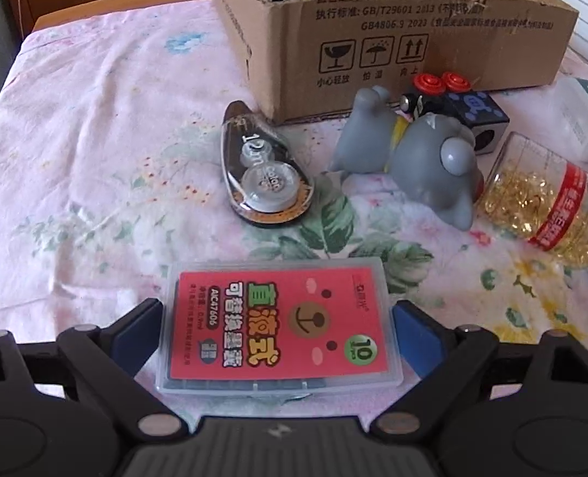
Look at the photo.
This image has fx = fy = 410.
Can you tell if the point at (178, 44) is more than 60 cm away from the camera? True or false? False.
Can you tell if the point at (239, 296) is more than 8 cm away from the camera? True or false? True.
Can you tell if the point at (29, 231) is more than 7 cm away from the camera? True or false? True.
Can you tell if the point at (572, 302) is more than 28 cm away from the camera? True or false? False.
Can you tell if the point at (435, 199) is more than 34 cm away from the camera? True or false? False.
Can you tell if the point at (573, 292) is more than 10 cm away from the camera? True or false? True.
